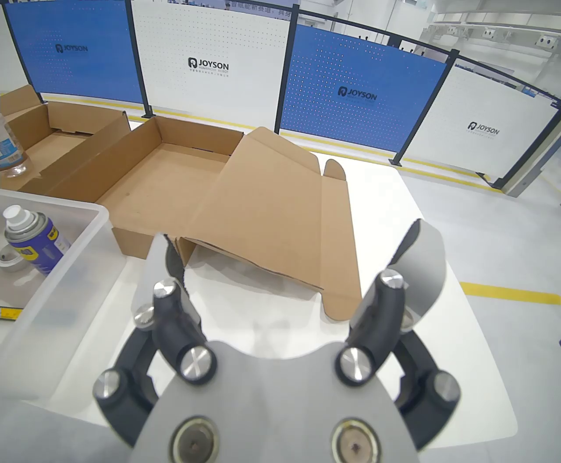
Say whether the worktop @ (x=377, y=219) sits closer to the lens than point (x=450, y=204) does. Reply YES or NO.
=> YES
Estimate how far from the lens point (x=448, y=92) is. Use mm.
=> Approximately 1867 mm
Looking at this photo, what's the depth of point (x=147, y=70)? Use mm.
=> Approximately 2047 mm
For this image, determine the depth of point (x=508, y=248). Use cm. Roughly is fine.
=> Approximately 163 cm
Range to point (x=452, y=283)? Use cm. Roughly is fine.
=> Approximately 35 cm
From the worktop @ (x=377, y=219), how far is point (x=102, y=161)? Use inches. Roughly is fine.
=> Approximately 21 in
